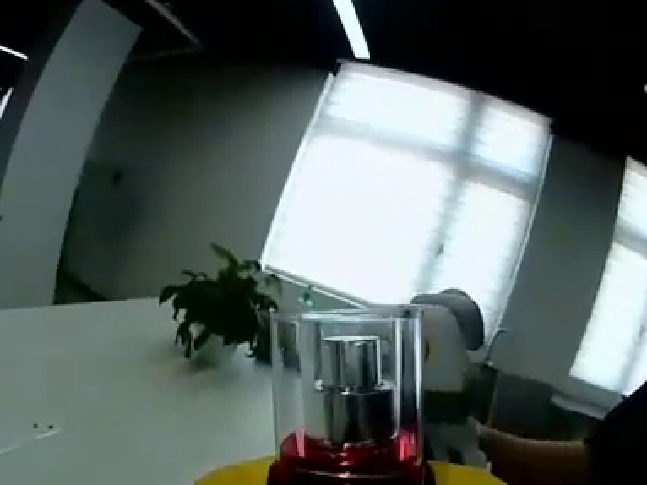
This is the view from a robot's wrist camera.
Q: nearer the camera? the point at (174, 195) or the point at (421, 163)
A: The point at (421, 163)
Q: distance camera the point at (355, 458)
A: 0.08 m
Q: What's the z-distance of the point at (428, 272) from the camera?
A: 2.42 m
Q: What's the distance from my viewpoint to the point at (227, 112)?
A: 2.93 m
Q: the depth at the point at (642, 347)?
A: 1.84 m
